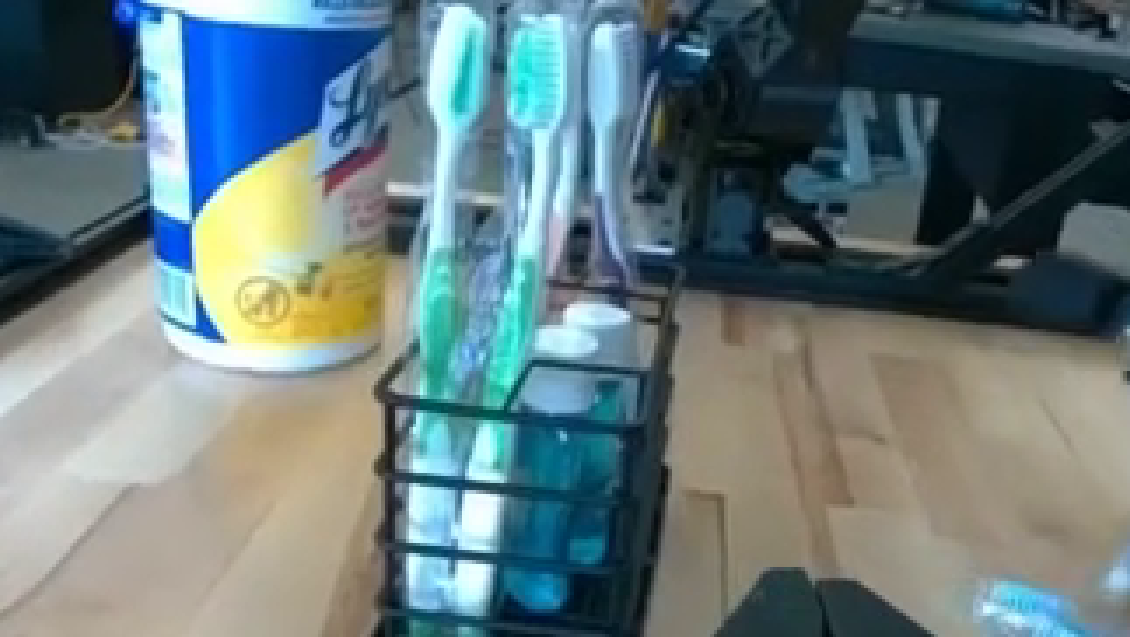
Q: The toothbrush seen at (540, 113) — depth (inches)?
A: 12 inches.
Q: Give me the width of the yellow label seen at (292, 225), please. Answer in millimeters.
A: 86 millimeters.
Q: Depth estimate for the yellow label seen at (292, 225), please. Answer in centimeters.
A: 52 centimeters.
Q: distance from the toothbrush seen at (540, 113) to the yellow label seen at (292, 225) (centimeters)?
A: 26 centimeters.
